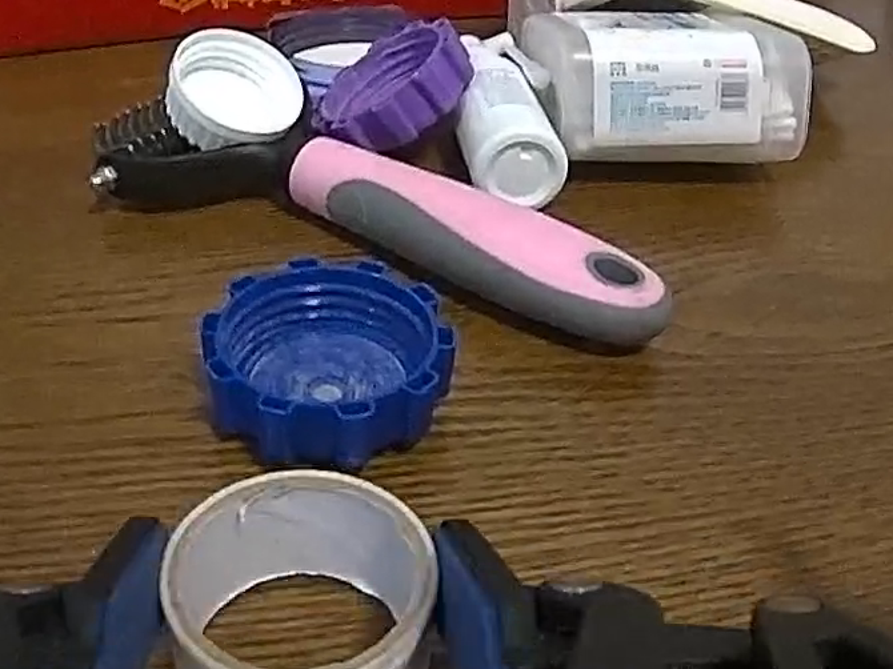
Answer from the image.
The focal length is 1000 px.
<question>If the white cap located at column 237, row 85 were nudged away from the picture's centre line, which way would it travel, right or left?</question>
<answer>Left</answer>
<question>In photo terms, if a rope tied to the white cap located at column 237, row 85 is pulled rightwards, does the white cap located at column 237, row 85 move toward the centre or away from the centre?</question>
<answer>Toward the centre</answer>
